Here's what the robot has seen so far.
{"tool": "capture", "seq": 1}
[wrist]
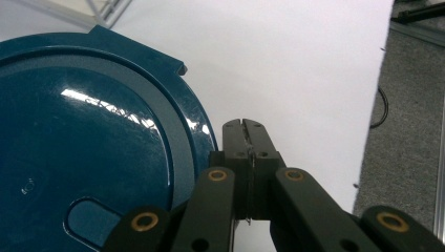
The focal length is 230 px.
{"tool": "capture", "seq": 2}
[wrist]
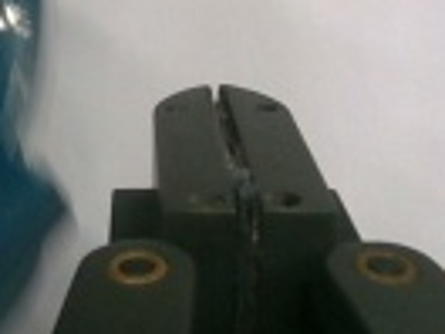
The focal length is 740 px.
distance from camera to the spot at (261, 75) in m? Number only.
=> 0.180
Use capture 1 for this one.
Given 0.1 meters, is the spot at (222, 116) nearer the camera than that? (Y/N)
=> N
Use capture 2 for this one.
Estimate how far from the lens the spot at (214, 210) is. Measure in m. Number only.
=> 0.081
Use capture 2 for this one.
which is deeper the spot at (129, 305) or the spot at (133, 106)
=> spot at (133, 106)
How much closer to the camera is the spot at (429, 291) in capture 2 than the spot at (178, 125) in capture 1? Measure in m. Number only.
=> 0.071
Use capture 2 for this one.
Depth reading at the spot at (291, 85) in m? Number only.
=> 0.180
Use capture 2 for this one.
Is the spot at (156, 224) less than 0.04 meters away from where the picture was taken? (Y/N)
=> N
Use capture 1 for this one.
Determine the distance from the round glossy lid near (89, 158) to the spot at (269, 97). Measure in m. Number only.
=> 0.133
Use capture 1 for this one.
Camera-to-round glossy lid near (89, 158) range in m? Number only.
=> 0.133
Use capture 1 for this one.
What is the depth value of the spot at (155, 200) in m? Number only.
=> 0.126
